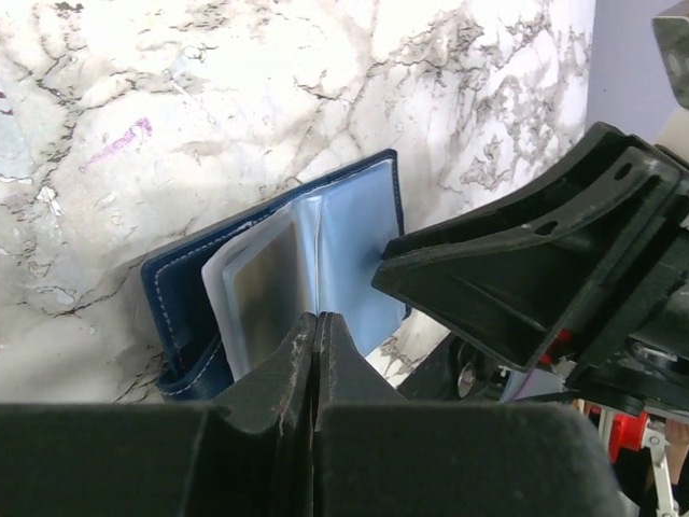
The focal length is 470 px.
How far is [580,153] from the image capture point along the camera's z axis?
0.211 m

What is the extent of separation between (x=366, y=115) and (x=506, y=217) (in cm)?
8.5

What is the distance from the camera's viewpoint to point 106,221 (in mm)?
143

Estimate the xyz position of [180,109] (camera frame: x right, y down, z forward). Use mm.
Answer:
(-55, -50, 155)

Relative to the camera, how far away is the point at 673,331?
0.626ft

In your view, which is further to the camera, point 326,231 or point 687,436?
point 687,436

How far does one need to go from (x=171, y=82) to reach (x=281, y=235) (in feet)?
0.225

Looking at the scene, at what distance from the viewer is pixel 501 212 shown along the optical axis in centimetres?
22.2

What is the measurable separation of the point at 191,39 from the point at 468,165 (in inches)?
8.92

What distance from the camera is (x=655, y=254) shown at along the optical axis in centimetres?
17.3

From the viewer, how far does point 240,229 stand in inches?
6.92

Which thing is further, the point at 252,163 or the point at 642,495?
the point at 642,495

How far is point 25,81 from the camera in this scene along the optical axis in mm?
121

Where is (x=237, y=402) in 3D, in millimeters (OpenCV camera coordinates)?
(-18, 24, 77)

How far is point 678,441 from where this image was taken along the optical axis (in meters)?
1.176

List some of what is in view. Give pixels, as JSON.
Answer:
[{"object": "clear sleeves", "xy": [357, 248]}]

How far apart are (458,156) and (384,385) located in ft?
0.845

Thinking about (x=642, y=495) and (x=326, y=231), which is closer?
(x=326, y=231)
